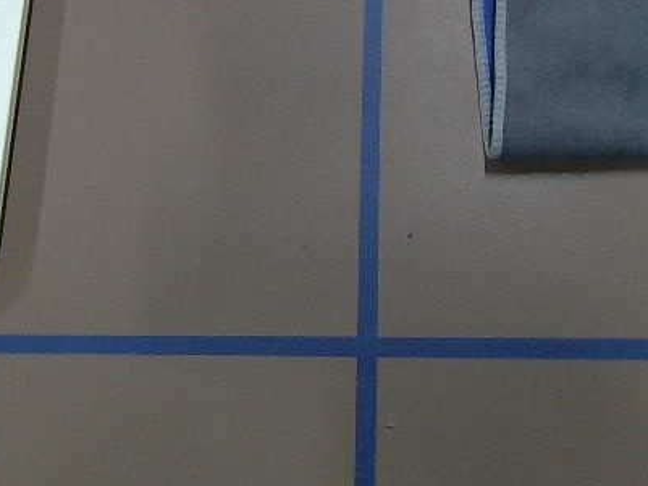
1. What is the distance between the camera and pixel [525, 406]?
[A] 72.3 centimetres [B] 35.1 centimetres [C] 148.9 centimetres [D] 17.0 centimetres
B
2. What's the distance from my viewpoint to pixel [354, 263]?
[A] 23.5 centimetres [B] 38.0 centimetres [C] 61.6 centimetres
B
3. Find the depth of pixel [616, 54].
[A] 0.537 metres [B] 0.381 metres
B
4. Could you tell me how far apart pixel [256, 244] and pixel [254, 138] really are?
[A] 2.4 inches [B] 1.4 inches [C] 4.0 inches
A
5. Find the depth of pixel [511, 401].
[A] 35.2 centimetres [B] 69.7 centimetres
A
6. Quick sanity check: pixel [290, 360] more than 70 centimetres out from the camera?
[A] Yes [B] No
B
